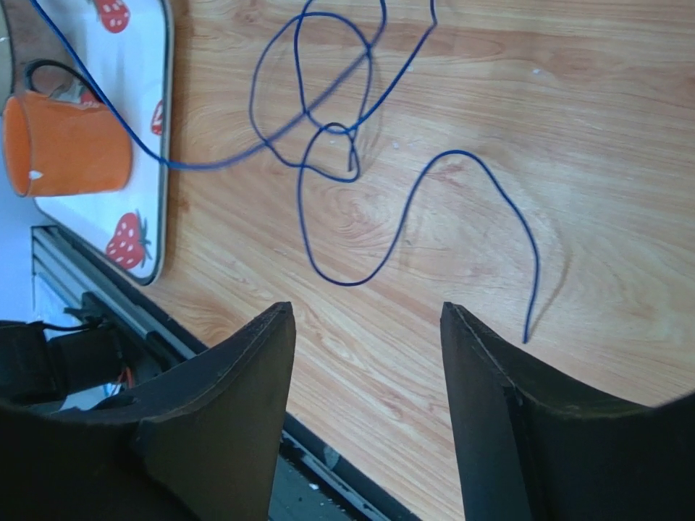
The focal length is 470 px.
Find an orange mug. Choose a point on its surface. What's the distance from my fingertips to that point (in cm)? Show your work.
Where the fingertips would meet: pixel (365, 312), depth ≈ 14.9 cm
Orange mug: pixel (66, 138), depth ≈ 40.4 cm
Ahead = object depth − fingertip depth = 40.4 − 14.9 = 25.5 cm
Right of the fingertips ≈ -26.2 cm
Down from the fingertips ≈ -12.2 cm
Total distance = √(ahead² + right² + down²) = √(25.5² + (-26.2)² + (-12.2)²) = 38.5 cm
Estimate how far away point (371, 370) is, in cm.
29.2
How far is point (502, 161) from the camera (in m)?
0.222
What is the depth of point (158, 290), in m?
0.461
